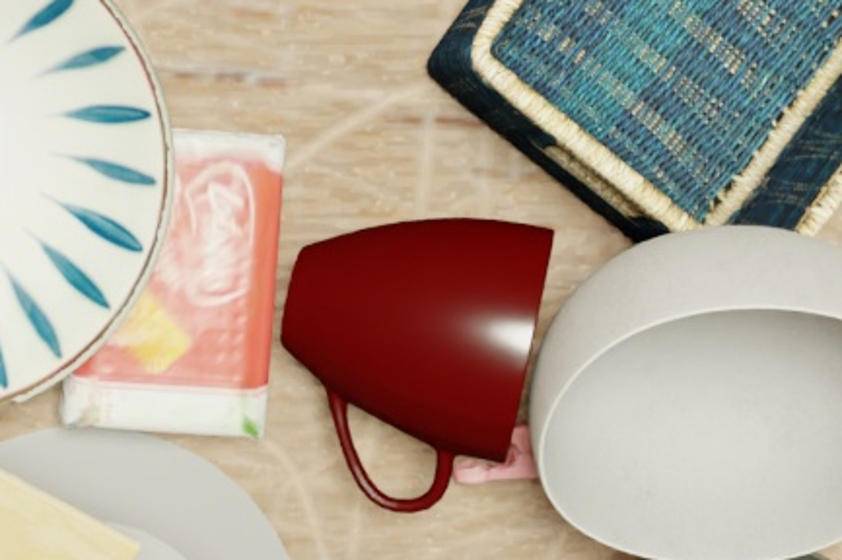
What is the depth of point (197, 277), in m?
0.643
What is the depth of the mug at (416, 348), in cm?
65.4
